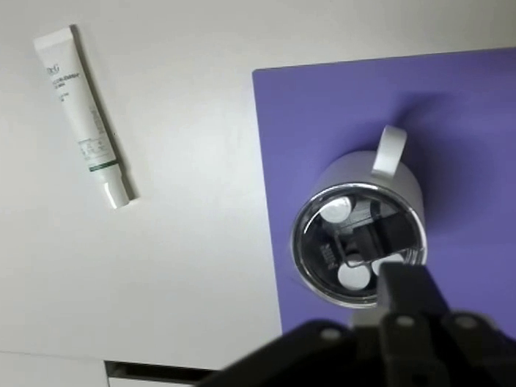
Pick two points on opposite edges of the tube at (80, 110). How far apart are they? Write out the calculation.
Physical span ≈ 14.1 cm
Edge pixels: (51, 33), (118, 207)
Apparent span = √((118 − 51)² + (207 − 33)²) = 186 px
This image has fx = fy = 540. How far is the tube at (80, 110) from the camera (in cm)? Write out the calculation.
Distance = focal length × physical span ÷ apparent span = 540 × 14.1 ÷ 186 = 40.9 cm
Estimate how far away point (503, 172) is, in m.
0.399
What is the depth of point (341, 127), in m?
0.406
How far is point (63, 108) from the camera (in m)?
0.424
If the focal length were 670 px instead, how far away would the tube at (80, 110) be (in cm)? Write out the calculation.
Distance = focal length × physical span ÷ apparent span = 670 × 14.1 ÷ 186 = 50.8 cm
